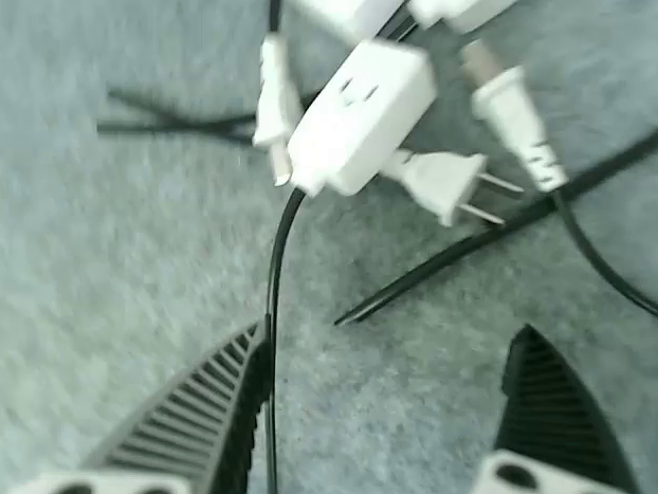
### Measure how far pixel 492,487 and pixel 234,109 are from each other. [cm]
18

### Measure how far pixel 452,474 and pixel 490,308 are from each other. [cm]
6

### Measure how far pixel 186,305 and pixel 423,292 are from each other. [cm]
10

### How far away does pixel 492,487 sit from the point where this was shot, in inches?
3

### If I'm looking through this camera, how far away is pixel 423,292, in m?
0.17

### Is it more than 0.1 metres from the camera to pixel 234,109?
Yes

